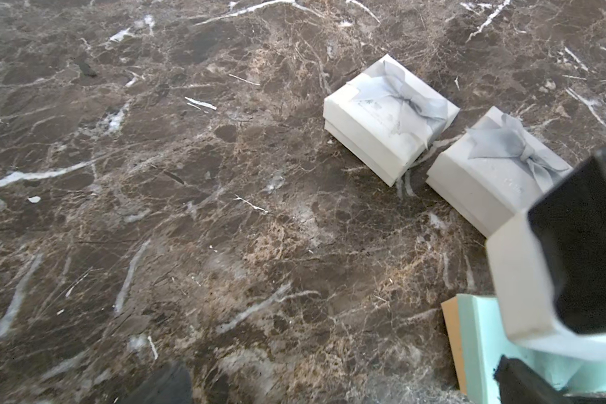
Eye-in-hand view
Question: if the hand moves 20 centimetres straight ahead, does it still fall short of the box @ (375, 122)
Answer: no

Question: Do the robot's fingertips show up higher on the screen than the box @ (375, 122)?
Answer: no

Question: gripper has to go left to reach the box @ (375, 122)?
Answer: no

